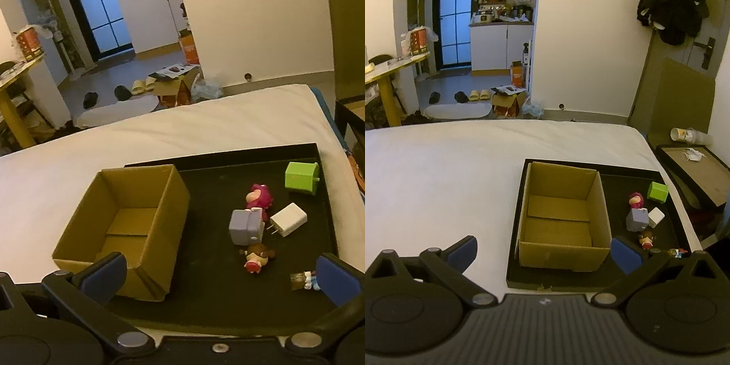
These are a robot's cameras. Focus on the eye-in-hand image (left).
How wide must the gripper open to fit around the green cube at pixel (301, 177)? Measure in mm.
About 54 mm
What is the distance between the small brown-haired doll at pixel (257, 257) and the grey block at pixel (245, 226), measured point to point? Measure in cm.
About 4.6 cm
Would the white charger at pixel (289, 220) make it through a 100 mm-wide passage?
Yep
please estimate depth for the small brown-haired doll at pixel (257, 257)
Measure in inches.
About 14.4 in
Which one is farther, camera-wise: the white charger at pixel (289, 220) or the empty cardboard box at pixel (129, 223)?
The empty cardboard box
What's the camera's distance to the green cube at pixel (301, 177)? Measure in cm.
About 42.9 cm
